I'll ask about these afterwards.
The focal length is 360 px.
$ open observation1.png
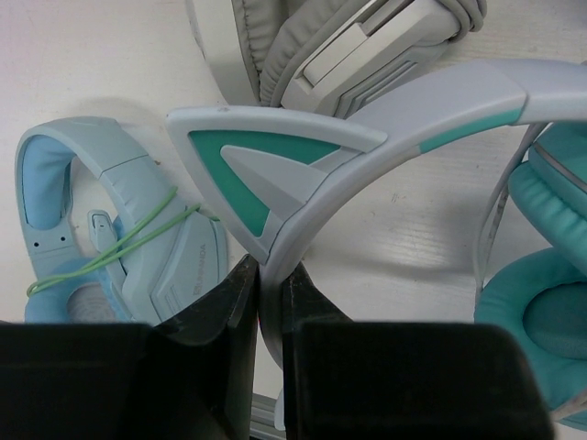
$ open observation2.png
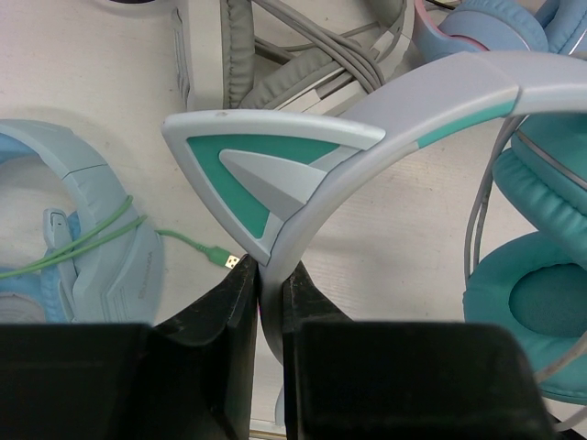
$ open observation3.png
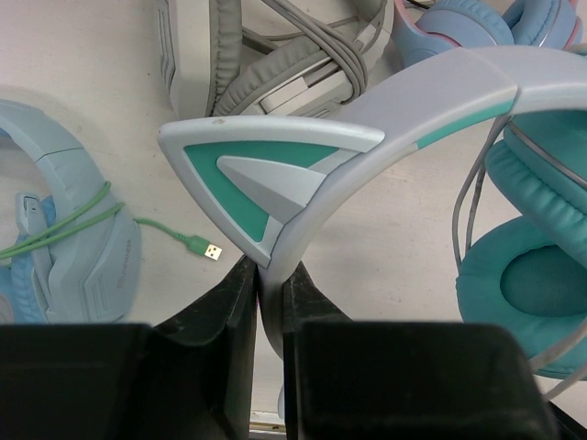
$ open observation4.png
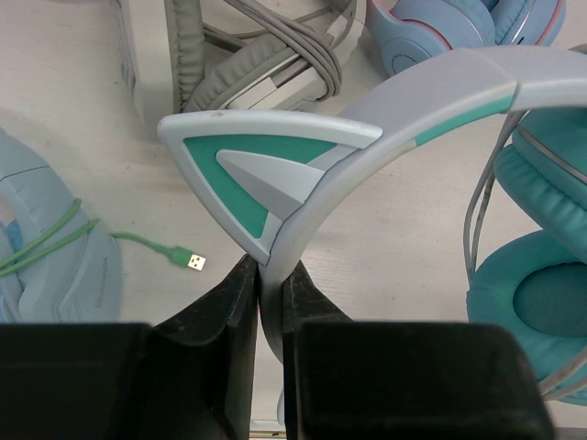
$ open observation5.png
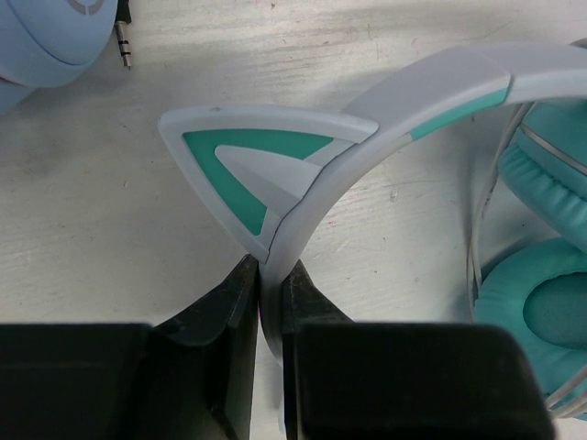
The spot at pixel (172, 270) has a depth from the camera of 157 millimeters.
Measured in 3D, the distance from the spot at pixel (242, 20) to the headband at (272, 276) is 91 millimeters.
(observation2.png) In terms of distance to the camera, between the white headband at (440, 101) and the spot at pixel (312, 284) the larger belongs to the spot at pixel (312, 284).
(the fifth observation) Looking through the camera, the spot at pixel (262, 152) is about 96 millimeters away.
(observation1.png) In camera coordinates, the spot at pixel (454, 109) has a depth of 82 millimeters.
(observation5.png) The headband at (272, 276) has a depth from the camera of 114 millimeters.
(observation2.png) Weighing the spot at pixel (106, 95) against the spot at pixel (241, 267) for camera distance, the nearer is the spot at pixel (241, 267).
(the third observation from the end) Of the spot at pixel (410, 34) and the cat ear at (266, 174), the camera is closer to the cat ear at (266, 174).
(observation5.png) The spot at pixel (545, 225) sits 185 millimeters from the camera.
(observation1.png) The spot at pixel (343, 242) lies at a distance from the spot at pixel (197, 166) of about 198 millimeters.
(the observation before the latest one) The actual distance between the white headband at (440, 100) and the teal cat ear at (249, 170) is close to 50 millimeters.
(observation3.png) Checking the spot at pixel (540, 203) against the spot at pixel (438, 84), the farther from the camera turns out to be the spot at pixel (540, 203).
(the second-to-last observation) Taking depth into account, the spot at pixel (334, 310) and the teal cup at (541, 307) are 121 millimeters apart.
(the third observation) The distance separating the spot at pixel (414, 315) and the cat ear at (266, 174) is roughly 325 millimeters.
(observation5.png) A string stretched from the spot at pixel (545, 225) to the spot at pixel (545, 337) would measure 64 millimeters.
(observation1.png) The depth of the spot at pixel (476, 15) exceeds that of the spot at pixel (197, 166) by 73 millimeters.
